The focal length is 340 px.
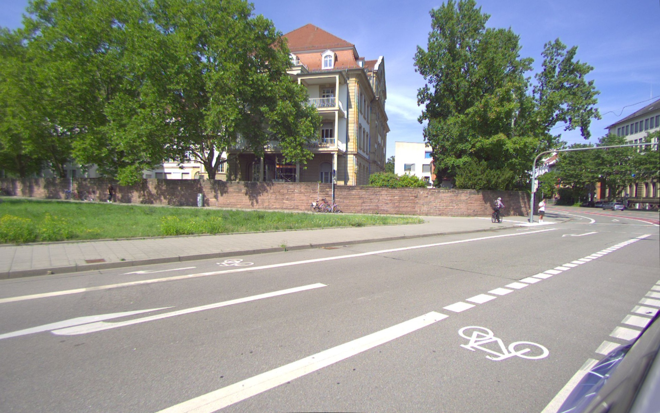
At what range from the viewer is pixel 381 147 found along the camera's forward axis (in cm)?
5991

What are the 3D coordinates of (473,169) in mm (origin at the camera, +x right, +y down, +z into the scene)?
(12954, -2752, 29915)

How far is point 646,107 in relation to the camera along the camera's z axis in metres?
75.5

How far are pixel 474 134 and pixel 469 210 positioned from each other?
7.14m

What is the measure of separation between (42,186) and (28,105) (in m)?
14.5

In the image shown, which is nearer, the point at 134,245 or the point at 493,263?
the point at 493,263

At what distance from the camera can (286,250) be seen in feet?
33.3

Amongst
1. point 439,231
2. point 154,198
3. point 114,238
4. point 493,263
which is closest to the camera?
point 493,263

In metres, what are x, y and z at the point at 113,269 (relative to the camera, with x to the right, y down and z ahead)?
(-4.42, 1.34, 7.11)

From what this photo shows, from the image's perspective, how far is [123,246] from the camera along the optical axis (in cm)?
897

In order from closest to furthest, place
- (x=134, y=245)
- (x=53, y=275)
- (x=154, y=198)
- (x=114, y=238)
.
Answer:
1. (x=53, y=275)
2. (x=134, y=245)
3. (x=114, y=238)
4. (x=154, y=198)

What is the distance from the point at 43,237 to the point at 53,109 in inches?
1066

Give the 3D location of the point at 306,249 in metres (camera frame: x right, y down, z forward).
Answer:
(-0.57, 1.36, 10.37)

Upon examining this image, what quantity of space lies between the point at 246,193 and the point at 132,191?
12.6m

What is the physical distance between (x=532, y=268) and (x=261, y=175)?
113 ft

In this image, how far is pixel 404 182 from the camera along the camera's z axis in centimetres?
2808

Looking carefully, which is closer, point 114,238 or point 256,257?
point 256,257

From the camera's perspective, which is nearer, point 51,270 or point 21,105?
point 51,270

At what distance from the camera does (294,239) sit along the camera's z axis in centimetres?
1137

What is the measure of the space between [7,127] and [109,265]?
34631mm

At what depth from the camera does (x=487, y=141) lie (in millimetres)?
28472

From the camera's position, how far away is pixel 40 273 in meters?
6.51

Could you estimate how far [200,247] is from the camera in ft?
30.7
